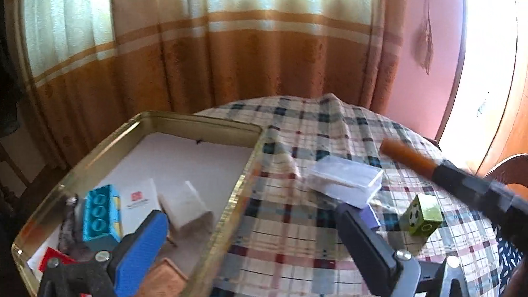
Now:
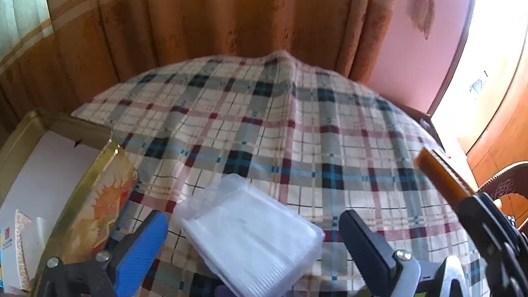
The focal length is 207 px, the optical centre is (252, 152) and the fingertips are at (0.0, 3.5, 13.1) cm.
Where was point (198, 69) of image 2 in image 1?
[276, 104]
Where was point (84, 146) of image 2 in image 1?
[209, 143]
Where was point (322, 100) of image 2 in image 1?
[360, 124]
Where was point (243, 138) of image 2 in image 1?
[321, 144]
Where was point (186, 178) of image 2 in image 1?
[295, 163]
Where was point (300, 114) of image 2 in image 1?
[349, 132]
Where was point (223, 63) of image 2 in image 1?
[291, 100]
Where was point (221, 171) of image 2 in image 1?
[315, 159]
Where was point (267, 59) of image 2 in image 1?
[320, 99]
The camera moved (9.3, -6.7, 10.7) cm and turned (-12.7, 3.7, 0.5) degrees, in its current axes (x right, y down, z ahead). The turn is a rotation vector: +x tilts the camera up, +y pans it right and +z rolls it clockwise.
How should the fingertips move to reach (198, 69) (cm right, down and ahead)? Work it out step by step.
Match in image 1: (276, 104)
Lens distortion: too large to triangulate
Estimated depth: about 25.6 cm
Right of the camera: about -7.3 cm
Down from the camera: about -11.1 cm
Offset = (right, down, depth) - fingertips = (-7.3, -11.1, 25.6) - (0.0, 3.5, 13.1) = (-7.3, -14.6, 12.5) cm
Between the fingers? no
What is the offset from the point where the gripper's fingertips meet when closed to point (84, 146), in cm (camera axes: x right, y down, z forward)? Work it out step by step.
Match in image 1: (209, 143)
Lens distortion: too large to triangulate
Estimated depth: about 16.0 cm
Right of the camera: about -17.1 cm
Down from the camera: about -0.7 cm
Offset = (right, down, depth) - fingertips = (-17.1, -0.7, 16.0) - (0.0, 3.5, 13.1) = (-17.1, -4.2, 2.9) cm
Between the fingers? no
